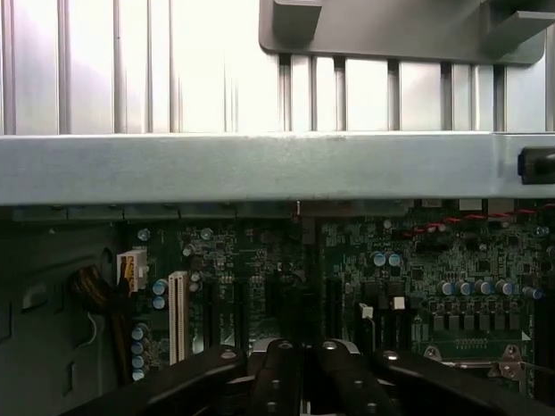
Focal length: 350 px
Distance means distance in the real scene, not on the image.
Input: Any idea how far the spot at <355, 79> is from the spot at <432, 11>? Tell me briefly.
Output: That's roughly 2.9 inches.
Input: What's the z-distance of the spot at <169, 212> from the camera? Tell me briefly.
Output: Close to 5.0 inches.
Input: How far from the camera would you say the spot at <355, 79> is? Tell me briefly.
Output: Somewhere near 10.1 inches.
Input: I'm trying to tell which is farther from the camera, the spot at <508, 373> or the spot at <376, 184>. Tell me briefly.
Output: The more distant is the spot at <508, 373>.
